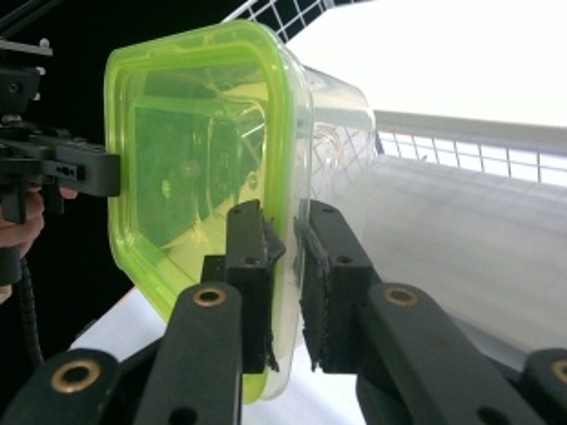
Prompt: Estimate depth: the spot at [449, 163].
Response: It's roughly 448 millimeters from the lens.

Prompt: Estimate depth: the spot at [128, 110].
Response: It's roughly 210 millimeters from the lens.

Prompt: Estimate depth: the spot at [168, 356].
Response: It's roughly 54 millimeters from the lens.

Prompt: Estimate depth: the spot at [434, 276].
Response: It's roughly 360 millimeters from the lens.

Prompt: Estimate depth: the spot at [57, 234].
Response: It's roughly 1111 millimeters from the lens.

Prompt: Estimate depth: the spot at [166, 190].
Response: It's roughly 204 millimeters from the lens.

